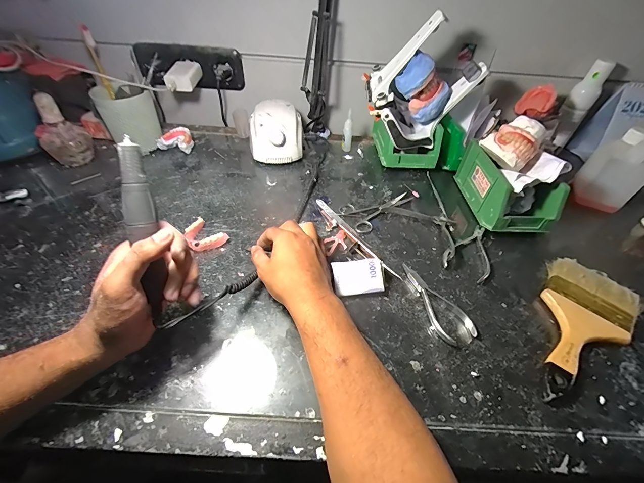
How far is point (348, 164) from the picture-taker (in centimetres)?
63.0

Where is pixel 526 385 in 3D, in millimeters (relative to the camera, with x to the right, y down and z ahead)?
(226, 159, 327)

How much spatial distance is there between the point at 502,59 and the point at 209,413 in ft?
2.63

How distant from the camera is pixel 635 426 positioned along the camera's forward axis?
1.002 ft

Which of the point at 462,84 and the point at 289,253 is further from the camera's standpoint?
the point at 462,84

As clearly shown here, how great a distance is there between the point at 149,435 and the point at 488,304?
0.41 meters

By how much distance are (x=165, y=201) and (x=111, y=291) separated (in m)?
0.30

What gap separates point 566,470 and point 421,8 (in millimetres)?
828

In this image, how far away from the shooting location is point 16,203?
1.579 ft

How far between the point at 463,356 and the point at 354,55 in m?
0.61

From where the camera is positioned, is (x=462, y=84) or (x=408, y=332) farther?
(x=462, y=84)

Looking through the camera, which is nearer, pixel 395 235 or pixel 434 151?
pixel 395 235

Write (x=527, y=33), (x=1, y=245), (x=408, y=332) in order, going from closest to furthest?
(x=408, y=332), (x=1, y=245), (x=527, y=33)

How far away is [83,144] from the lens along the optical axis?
560 millimetres

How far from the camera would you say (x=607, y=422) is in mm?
306

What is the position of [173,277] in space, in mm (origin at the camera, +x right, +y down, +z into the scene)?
(-143, 34, 285)

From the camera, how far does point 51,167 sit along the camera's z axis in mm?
577

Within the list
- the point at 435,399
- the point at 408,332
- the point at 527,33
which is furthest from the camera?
the point at 527,33

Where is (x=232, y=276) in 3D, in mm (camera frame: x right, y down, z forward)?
(-123, 48, 408)

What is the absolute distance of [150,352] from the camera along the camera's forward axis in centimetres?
32.6

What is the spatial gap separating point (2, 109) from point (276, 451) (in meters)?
0.77

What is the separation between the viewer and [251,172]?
1.911ft

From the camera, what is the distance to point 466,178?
0.56 metres
